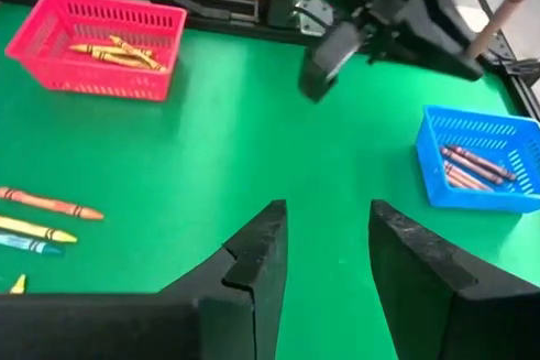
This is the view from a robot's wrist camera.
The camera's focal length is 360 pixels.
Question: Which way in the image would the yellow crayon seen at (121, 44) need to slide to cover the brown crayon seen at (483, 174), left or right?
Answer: Right.

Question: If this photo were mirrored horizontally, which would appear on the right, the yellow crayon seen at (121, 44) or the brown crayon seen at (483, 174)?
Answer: The yellow crayon.

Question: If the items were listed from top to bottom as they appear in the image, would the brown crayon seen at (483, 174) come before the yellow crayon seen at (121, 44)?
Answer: No.

